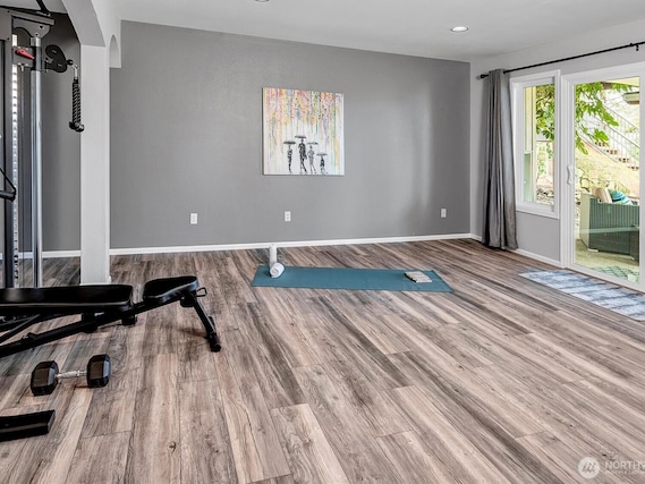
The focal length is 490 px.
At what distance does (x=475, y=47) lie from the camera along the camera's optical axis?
18.7ft

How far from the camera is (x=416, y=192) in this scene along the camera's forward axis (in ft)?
21.3

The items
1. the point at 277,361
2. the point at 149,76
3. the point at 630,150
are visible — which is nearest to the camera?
the point at 277,361

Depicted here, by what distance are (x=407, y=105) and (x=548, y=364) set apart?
441cm

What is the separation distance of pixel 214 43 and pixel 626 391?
5.03m

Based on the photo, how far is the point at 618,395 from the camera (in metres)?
2.29

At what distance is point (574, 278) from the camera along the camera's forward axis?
464cm

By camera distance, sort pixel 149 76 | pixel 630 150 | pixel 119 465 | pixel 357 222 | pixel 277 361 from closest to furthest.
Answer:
pixel 119 465
pixel 277 361
pixel 630 150
pixel 149 76
pixel 357 222

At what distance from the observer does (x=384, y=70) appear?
20.2 feet

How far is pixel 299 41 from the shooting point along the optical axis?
5698 mm

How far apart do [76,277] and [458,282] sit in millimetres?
3484

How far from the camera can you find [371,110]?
615cm

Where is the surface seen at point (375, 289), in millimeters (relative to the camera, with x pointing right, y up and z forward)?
(458, -409, 4171)

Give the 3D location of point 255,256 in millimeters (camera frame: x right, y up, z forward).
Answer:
(-747, -165, 5414)

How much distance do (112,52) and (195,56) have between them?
34.2 inches

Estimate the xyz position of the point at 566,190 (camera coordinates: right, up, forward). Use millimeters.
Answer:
(2542, 532, 5074)

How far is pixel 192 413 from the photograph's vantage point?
209cm

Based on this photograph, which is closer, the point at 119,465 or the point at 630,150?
the point at 119,465

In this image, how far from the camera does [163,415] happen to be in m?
2.07

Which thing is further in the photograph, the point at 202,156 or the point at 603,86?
the point at 202,156

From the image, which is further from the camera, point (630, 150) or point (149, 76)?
point (149, 76)

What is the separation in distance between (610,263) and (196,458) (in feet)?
14.3

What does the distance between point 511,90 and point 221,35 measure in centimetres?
343
